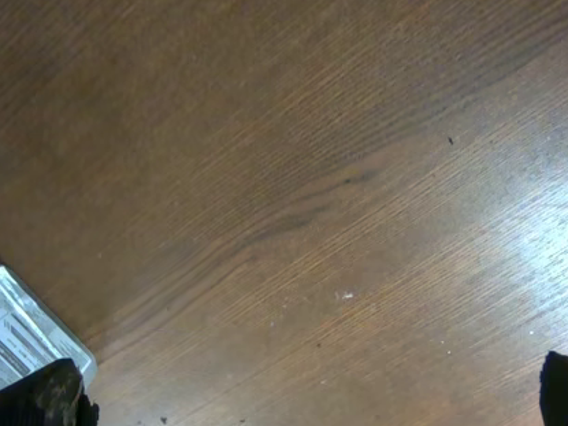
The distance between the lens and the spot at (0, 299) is 29 cm.
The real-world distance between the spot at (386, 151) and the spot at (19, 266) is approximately 27 cm.
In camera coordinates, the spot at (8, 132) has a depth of 29 cm.
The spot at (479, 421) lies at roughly 33 cm from the camera.
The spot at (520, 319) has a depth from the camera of 31 cm.
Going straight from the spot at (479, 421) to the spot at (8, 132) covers 39 cm.
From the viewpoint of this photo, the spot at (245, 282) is 31 cm away.
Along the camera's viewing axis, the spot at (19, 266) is 32 cm out.
